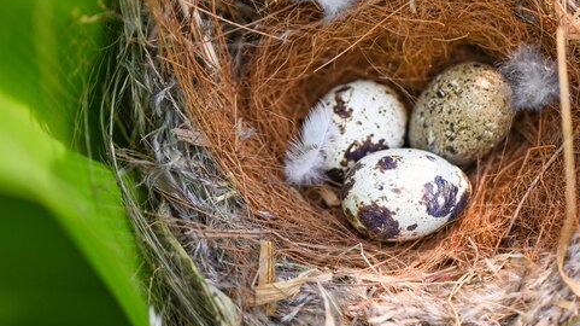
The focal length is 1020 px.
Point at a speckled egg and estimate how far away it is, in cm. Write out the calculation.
Pixel: (403, 194)
Opposite edges: (341, 199), (470, 187)
Apparent size = √((470 - 341)² + (199 - 187)²) = 130 px
Actual size ≈ 3.3 cm
Distance from the camera = focal length × actual size / apparent size = 1020 × 3.3 / 130 = 25.9 cm
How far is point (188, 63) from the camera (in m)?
0.247
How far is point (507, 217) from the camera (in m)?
0.262
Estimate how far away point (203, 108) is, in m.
0.251
